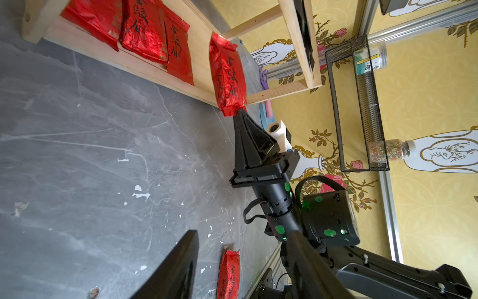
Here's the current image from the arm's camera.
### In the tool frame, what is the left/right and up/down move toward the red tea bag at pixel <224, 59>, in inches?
0.8in to the left, 3.3in up

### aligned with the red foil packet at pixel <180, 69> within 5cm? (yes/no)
No

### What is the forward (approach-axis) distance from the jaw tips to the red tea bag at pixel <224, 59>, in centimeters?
17.8cm

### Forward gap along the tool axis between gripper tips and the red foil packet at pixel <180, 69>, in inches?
8.9in

